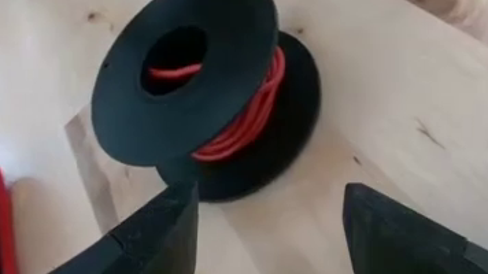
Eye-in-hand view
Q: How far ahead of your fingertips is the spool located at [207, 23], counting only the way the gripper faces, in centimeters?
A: Approx. 3.7 cm
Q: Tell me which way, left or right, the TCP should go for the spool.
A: Left
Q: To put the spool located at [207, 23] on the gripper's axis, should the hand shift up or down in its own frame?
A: Up
